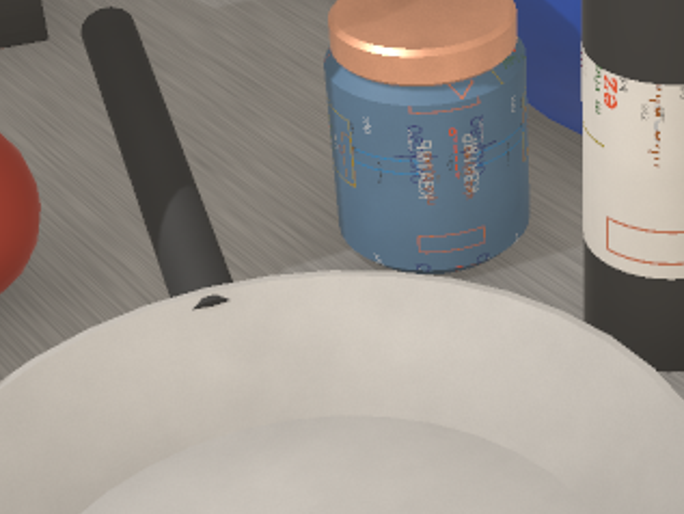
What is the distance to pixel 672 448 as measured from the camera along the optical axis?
1.669 ft

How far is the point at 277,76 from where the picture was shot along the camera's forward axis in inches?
31.44

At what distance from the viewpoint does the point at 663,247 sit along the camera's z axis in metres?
0.57

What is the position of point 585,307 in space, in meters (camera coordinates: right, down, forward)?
(0.088, 0.018, 0.613)

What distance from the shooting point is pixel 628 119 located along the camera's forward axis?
1.787 ft

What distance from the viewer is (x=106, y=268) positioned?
679 millimetres

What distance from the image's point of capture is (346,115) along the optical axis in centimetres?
62.8

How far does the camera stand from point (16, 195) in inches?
24.96

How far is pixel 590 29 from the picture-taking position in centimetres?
54.3

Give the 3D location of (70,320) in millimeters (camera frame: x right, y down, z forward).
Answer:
(-100, 23, 652)

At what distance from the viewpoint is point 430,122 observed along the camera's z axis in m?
0.61
